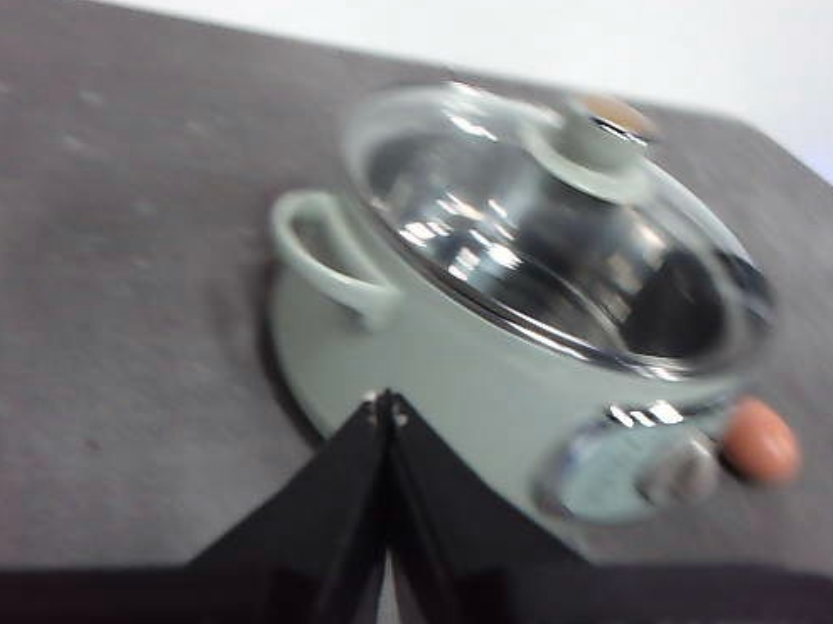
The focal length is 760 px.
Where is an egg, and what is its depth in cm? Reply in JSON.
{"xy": [761, 446], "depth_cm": 48.2}
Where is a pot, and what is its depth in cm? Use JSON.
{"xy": [505, 268], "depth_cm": 50.6}
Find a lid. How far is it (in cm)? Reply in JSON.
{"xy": [660, 280], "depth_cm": 46.8}
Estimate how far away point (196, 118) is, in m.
0.613
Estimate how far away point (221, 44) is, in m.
0.736
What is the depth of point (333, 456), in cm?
10.5
